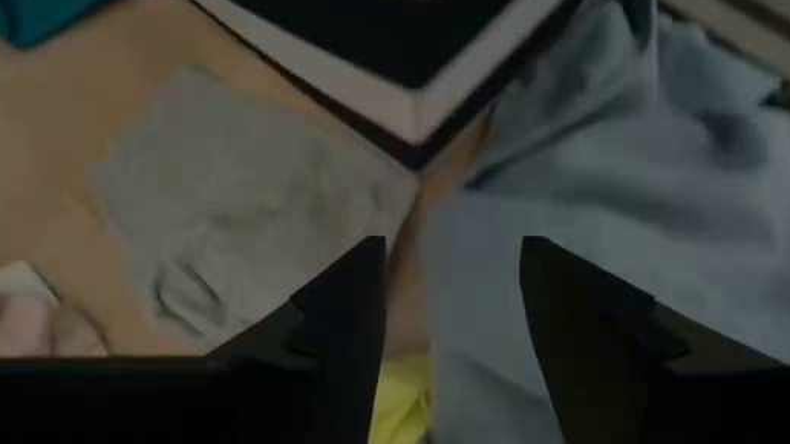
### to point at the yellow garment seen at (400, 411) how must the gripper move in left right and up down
0.014 metres to the left; 0.131 metres down

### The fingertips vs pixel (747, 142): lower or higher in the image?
lower

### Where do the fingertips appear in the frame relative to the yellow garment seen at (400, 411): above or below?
above

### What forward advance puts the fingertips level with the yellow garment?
0.082 metres

